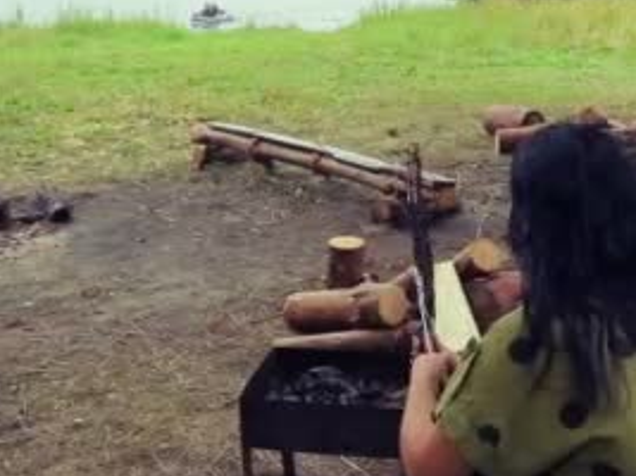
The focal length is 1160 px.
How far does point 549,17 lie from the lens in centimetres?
1181

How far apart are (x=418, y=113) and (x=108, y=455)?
4.94 m

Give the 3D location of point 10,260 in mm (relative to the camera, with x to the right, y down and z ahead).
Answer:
(-1299, 94, 5131)

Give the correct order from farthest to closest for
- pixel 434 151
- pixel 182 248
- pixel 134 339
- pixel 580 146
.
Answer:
1. pixel 434 151
2. pixel 182 248
3. pixel 134 339
4. pixel 580 146

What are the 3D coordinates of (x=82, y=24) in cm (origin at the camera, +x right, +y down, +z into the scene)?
(-279, -255, 1418)

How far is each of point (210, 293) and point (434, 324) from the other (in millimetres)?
2014

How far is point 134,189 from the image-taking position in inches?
243

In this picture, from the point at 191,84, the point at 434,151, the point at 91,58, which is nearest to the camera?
the point at 434,151

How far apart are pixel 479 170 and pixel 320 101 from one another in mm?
2483

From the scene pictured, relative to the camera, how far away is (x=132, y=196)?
604cm

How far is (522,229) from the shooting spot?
1686mm

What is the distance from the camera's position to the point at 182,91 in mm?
9009

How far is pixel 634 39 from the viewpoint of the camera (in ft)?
35.5

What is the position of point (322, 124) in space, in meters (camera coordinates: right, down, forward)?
(0.03, -0.74, 7.60)

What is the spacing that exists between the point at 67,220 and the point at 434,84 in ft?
13.4

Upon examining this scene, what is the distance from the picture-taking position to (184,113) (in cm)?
814

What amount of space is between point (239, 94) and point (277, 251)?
13.2 ft

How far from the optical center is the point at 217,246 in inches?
203

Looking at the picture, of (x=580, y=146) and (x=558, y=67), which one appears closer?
(x=580, y=146)

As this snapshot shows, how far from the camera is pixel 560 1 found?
519 inches

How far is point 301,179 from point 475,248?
10.1 feet

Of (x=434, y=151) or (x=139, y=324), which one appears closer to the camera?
(x=139, y=324)

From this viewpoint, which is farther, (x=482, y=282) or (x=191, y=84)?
(x=191, y=84)
